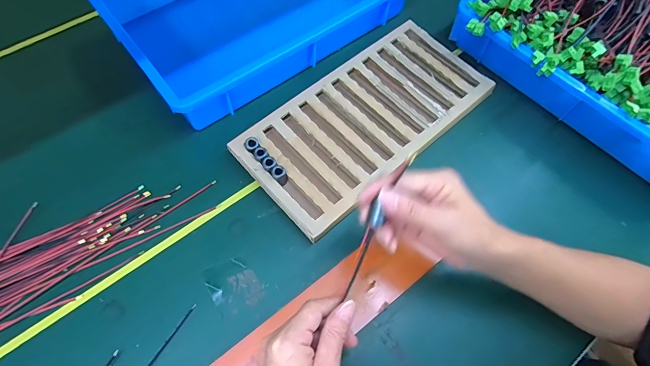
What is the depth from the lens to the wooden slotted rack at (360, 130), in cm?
52.6
